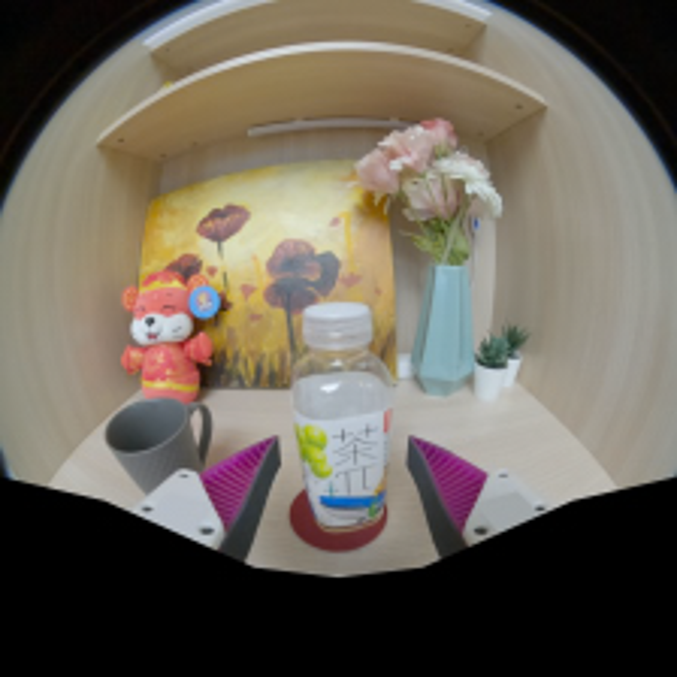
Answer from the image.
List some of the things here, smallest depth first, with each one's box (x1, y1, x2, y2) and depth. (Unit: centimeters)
1. clear plastic bottle: [293, 302, 393, 529]; 14.1 cm
2. red round coaster: [290, 490, 387, 553]; 18.4 cm
3. gray mug: [106, 399, 212, 493]; 19.8 cm
4. pink and white flower: [420, 118, 456, 154]; 24.9 cm
5. pink and white flower: [378, 124, 435, 172]; 25.9 cm
6. pink and white flower: [432, 151, 502, 218]; 26.7 cm
7. pink and white flower: [357, 148, 399, 196]; 30.0 cm
8. pink and white flower: [402, 169, 459, 221]; 30.5 cm
9. red plush toy: [121, 269, 218, 402]; 33.7 cm
10. light blue vase: [411, 266, 475, 396]; 36.2 cm
11. small potted succulent: [475, 335, 508, 402]; 36.6 cm
12. small potted succulent: [502, 323, 529, 387]; 38.7 cm
13. yellow flower painting: [139, 160, 396, 387]; 40.8 cm

